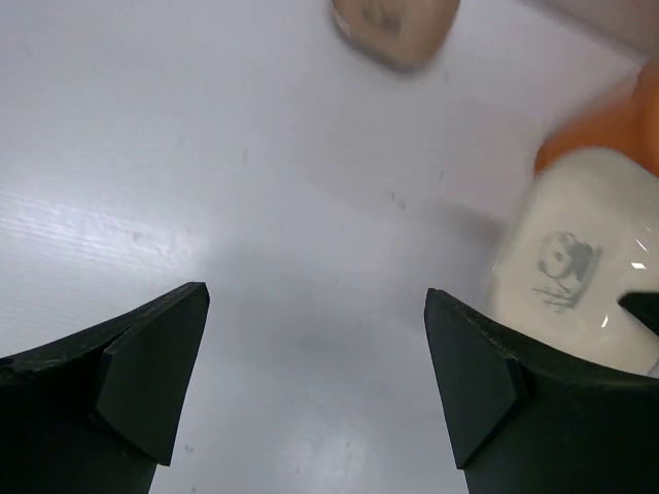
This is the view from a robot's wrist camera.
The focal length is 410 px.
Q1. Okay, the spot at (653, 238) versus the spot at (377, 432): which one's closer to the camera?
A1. spot at (653, 238)

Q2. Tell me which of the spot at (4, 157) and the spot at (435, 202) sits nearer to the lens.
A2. spot at (4, 157)

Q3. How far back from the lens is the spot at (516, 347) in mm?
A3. 89

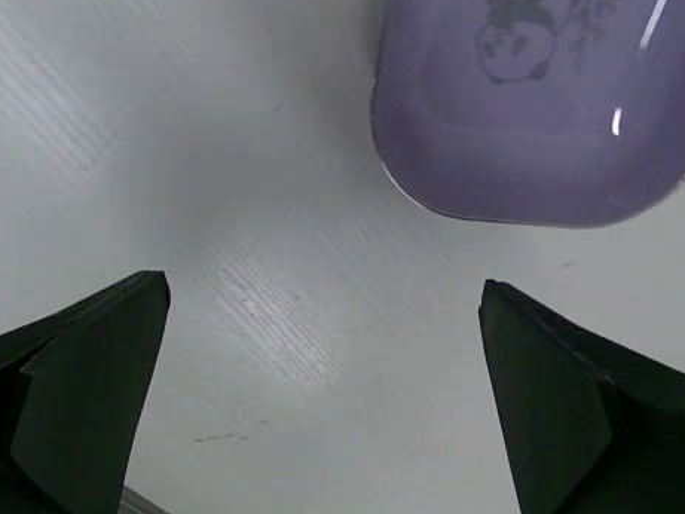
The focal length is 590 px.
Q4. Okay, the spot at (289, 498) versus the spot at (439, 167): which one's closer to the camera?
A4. spot at (439, 167)

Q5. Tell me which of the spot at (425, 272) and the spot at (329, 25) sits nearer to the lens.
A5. spot at (329, 25)

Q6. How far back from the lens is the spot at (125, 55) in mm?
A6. 217

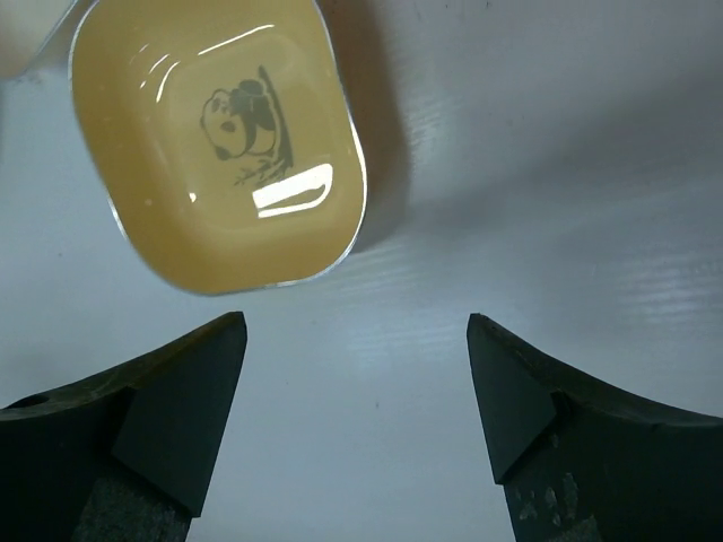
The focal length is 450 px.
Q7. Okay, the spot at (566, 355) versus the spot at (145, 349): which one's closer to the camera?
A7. spot at (566, 355)

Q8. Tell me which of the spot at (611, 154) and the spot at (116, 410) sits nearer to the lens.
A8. spot at (116, 410)

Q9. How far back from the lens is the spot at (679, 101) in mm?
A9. 166

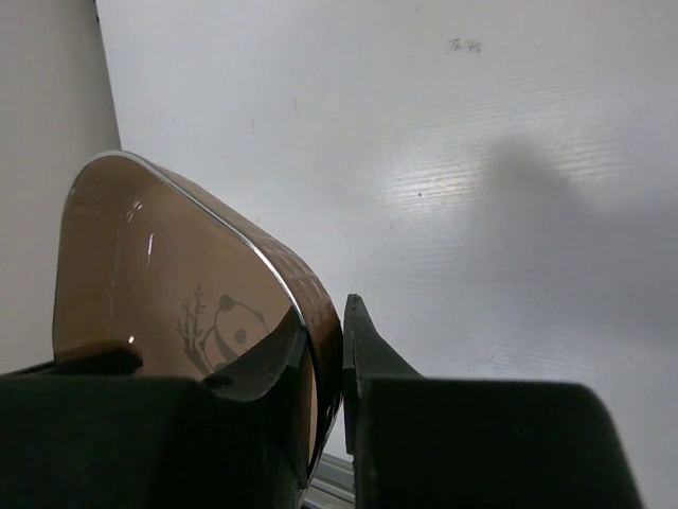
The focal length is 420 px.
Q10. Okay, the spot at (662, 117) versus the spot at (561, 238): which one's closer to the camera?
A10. spot at (662, 117)

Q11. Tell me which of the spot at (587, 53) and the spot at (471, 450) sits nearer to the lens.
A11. spot at (471, 450)

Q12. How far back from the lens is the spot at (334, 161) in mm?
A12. 393

